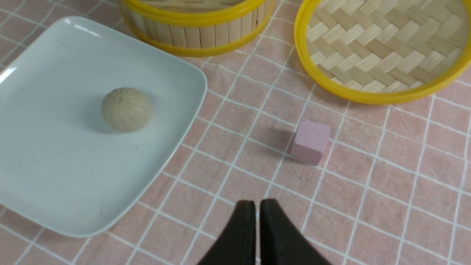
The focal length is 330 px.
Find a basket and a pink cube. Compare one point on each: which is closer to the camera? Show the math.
Basket: at (192, 28), depth ≈ 40.6 cm
Pink cube: at (311, 138), depth ≈ 35.5 cm
Comparison: 35.5 < 40.6
Closer: pink cube
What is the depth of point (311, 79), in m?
0.439
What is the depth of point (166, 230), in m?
0.337
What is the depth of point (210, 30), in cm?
41.3
